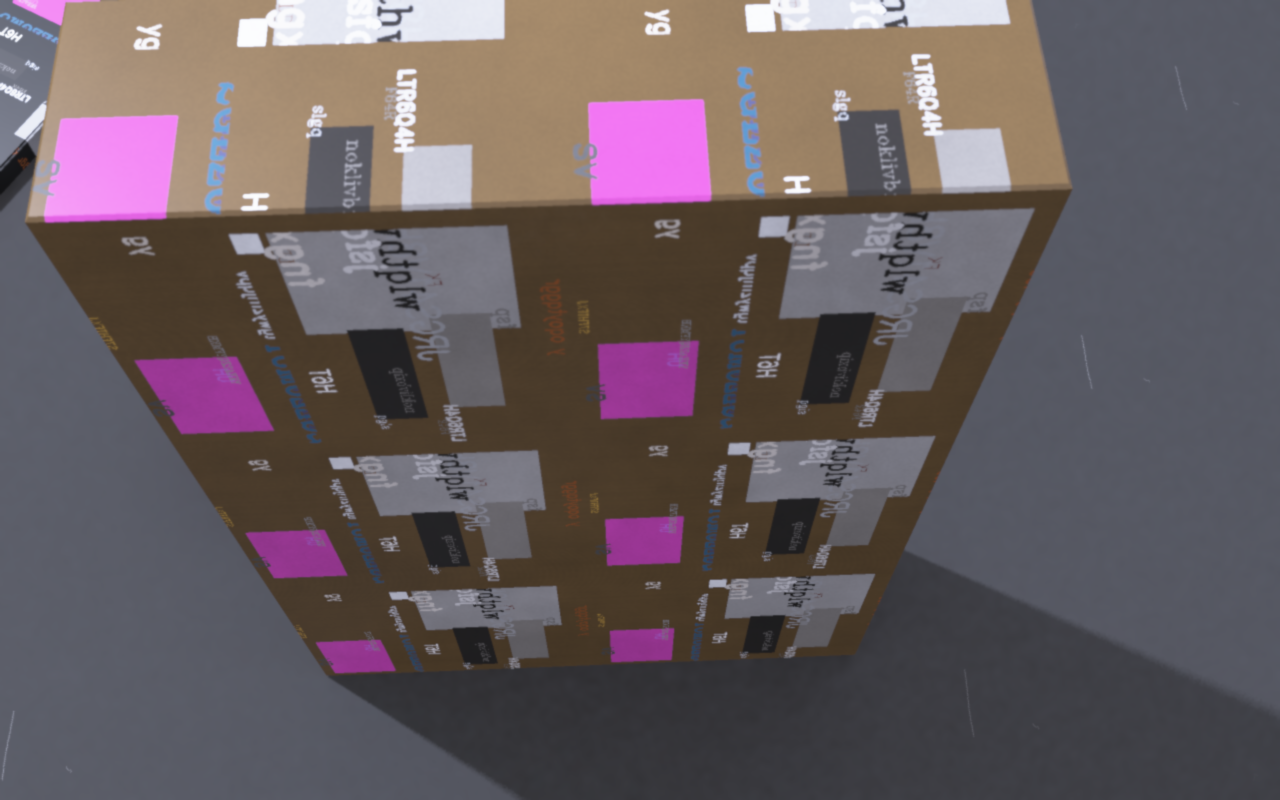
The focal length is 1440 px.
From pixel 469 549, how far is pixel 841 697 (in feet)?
0.58

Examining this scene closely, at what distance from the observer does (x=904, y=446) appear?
0.37 meters

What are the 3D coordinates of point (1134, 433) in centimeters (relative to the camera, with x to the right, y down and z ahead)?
(20.0, 1.4, 58.2)

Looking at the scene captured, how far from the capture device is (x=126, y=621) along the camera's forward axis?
0.54 metres

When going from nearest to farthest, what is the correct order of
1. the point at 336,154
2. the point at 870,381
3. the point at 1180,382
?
the point at 336,154 < the point at 870,381 < the point at 1180,382

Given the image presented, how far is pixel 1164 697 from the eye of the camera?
0.53 m

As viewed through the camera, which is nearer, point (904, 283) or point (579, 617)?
point (904, 283)

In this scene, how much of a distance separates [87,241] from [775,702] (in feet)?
1.09

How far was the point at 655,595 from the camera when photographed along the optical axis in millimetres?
470

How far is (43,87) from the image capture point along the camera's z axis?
644 mm

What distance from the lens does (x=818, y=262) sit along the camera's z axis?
29.3 cm

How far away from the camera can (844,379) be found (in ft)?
1.11

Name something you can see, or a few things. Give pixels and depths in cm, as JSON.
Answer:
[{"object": "box", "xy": [555, 299], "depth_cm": 30.1}]

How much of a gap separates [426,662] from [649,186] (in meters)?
0.30

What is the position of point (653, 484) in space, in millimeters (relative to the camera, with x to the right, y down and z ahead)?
(4, 23, 389)

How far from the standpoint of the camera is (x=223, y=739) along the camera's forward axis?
0.52m

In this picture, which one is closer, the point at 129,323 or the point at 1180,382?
the point at 129,323

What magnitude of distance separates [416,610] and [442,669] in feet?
0.22
